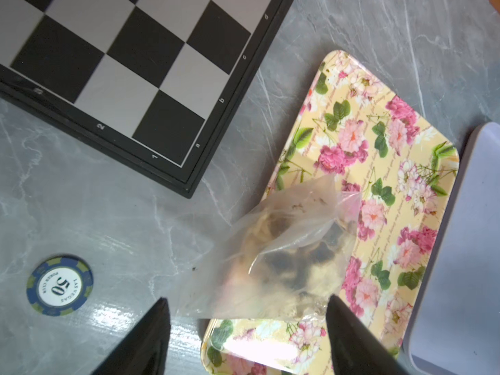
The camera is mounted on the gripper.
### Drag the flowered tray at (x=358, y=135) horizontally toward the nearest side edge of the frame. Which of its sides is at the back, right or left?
left

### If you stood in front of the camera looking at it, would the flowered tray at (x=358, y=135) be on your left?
yes

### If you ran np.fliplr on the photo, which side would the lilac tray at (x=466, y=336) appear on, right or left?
left

